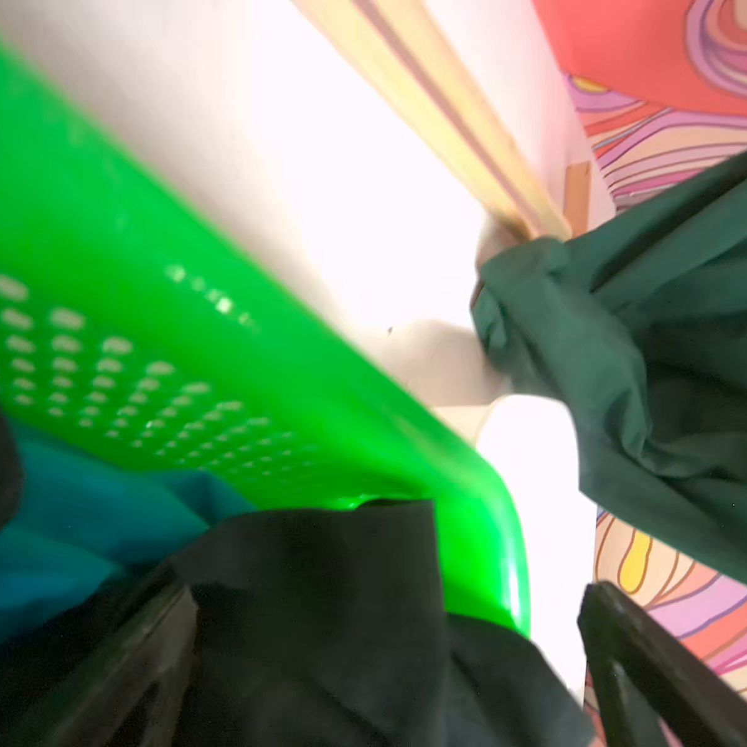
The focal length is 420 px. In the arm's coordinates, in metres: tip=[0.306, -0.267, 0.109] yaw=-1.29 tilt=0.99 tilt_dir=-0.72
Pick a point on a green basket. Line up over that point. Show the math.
Green basket: at (134, 340)
Where the gripper would land: (384, 603)
Error right in the image ≈ -0.048 m
Error up in the image ≈ 0.054 m
Image right, in the arm's axes = (cos(yaw), sin(yaw)) = (cos(-1.29), sin(-1.29)) = (0.277, -0.961)
Image up, in the arm's axes = (-sin(yaw), cos(yaw)) = (0.961, 0.277)
Move = error right × image right + error up × image up = -0.048 × (0.277, -0.961) + 0.054 × (0.961, 0.277) = (0.039, 0.061) m
Goal = tip + move = (0.306, -0.267) + (0.039, 0.061) = (0.345, -0.206) m
Length of the move = √(0.039² + 0.061²) = 0.072 m
Already lined up (within 0.02 m)? 0.072 ≥ 0.02, so no
